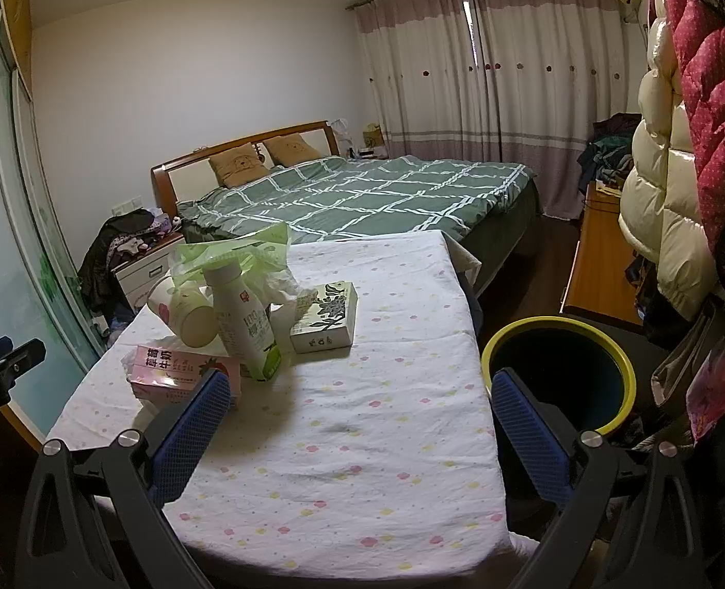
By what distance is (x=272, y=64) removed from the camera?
2.433 m

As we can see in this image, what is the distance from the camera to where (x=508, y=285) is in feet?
6.120

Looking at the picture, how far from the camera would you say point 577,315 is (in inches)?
25.54

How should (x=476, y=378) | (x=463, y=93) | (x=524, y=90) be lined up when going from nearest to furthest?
(x=476, y=378) → (x=524, y=90) → (x=463, y=93)

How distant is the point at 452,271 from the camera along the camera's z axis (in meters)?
0.512

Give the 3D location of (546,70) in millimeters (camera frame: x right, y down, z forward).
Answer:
(1681, -2004, 1963)

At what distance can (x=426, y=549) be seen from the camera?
177 mm

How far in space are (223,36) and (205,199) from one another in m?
1.628

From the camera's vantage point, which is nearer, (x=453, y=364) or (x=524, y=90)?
(x=453, y=364)

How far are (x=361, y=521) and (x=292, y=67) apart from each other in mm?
3536

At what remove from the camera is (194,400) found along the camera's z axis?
90mm

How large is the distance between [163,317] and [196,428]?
29.6cm

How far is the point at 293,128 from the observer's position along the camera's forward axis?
2.823m

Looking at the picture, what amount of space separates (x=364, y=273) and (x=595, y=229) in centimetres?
106.2

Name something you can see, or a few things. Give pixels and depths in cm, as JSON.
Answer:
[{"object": "yellow-rimmed bin", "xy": [561, 375], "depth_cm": 44.6}, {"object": "table", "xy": [387, 410], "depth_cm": 30.5}, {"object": "patterned box", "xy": [327, 317], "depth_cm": 40.4}, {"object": "pink milk carton", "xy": [172, 368], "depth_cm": 28.9}, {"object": "white bottle", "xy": [244, 319], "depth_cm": 31.7}]

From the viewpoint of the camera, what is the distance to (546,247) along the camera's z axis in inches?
86.16

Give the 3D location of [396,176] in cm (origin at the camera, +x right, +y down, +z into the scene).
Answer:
(23.2, -81.0, 206.4)

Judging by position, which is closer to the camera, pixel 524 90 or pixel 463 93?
pixel 524 90
